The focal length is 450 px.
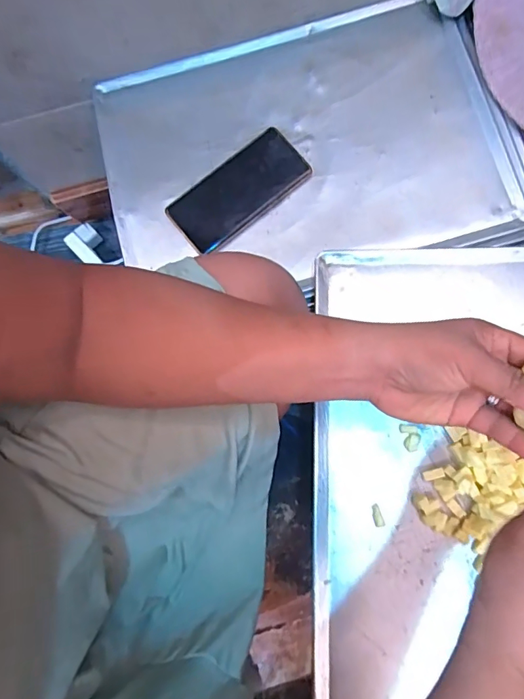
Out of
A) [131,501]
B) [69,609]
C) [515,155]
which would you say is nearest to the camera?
[69,609]

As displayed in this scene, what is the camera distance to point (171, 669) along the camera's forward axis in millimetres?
436

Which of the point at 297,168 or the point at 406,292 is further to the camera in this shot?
the point at 297,168

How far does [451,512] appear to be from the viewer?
40.4cm

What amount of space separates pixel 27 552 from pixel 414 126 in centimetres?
54.6

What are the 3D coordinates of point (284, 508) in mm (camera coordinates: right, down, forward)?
(41, 242, 728)

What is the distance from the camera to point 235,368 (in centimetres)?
30.8

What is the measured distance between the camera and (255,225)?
51.1 cm

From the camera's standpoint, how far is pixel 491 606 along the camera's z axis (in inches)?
9.04

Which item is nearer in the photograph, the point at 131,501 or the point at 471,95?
the point at 131,501

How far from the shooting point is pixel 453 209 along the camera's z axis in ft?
1.581

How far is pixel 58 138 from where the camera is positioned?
63.4cm

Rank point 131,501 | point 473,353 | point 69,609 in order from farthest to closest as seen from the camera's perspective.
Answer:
point 131,501
point 69,609
point 473,353

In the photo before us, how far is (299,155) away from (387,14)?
0.211 metres

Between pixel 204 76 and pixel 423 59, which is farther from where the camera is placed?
pixel 204 76

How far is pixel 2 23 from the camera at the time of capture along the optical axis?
471 mm

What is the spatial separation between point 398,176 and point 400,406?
1.055 feet

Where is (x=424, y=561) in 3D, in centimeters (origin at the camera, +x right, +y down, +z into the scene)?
(14.5, 18.4, 40.4)

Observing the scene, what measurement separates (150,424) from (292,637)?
1.609 ft

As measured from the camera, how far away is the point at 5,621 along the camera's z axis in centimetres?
32.2

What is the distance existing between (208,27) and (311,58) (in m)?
0.125

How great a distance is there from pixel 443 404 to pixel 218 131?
0.413 meters

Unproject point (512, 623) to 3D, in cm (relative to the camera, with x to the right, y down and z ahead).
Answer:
(12.2, 13.1, 22.0)
